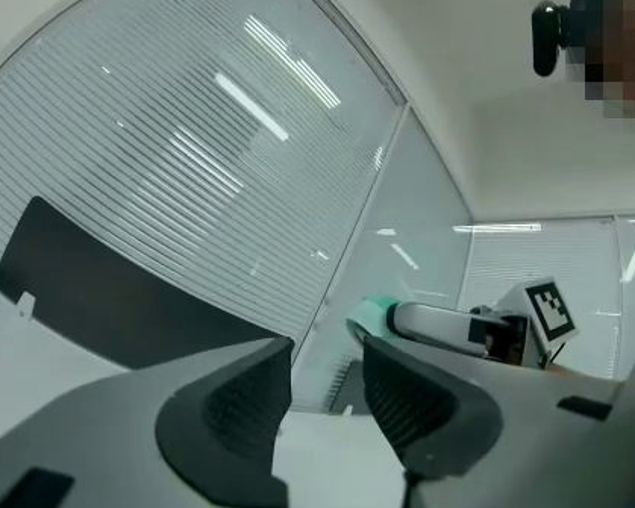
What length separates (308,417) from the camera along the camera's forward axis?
778 millimetres

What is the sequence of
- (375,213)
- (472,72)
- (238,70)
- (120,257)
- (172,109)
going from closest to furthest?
(120,257) → (172,109) → (238,70) → (375,213) → (472,72)

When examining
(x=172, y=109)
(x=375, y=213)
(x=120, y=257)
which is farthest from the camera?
(x=375, y=213)

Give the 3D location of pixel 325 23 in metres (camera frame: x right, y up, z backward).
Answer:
(0.024, 1.077, -0.767)

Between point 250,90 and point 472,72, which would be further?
point 472,72

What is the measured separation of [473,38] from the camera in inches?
50.75

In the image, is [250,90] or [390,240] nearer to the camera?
[250,90]

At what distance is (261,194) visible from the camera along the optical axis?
0.68m

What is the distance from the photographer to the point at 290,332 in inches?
30.01

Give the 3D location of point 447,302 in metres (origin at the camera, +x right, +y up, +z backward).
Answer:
(0.929, -0.365, -1.502)

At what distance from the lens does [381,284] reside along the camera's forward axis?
102.6 cm

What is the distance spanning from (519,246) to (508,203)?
1.374 ft

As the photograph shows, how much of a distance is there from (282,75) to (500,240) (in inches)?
77.30

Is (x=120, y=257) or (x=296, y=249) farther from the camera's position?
(x=296, y=249)

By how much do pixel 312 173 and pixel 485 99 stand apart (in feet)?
8.78

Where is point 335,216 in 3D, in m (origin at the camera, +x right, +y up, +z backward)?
(0.069, 0.144, -0.857)

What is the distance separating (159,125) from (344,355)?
1016 millimetres

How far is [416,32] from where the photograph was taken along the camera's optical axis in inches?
47.73

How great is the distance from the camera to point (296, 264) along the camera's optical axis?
76.7 centimetres

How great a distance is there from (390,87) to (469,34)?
1.43m

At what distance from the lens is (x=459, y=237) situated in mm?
1603

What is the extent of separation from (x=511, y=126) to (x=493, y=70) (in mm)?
669

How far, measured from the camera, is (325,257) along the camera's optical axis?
837mm
